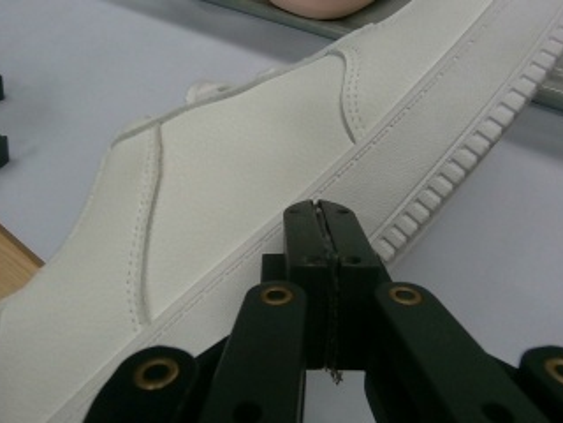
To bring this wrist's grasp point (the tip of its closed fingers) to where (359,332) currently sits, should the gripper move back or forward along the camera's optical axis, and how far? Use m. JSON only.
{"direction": "back", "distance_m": 0.034}

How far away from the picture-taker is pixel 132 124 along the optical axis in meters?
0.282

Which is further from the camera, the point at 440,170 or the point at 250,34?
the point at 250,34

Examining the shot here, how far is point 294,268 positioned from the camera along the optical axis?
79 mm

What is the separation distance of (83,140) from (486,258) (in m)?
0.275

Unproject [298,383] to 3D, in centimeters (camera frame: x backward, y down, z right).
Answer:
(-5.2, 2.3, 0.2)

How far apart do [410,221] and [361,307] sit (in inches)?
2.62

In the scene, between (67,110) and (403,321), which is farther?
(67,110)

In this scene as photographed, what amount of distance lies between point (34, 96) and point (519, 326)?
378 mm

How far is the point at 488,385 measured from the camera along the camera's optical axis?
5.0cm

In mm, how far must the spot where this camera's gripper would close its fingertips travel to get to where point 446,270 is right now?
112

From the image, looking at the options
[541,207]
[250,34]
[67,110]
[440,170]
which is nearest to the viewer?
[440,170]

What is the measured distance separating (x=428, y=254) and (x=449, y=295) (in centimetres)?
2.3

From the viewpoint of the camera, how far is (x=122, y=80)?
0.314 metres

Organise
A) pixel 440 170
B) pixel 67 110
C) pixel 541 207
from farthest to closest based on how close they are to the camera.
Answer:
1. pixel 67 110
2. pixel 541 207
3. pixel 440 170

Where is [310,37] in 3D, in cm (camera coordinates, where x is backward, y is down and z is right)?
(-31.1, -14.2, 2.4)

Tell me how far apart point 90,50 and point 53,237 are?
0.196 m

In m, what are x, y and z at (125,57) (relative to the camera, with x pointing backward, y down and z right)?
(-0.331, -0.134, -0.135)

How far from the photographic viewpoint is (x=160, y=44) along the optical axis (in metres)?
0.334

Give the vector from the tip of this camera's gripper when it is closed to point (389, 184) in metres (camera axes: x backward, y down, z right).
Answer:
(-0.030, -0.017, 0.031)

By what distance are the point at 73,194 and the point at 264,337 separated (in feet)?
0.778

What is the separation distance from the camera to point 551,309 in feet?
0.579

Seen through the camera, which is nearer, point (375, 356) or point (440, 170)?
point (375, 356)

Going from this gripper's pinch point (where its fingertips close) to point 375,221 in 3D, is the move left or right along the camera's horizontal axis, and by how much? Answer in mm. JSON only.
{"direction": "right", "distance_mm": 25}

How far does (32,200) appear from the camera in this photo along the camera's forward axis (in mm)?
255

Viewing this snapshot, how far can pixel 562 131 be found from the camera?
0.230m

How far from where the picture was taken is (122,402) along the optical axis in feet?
0.166
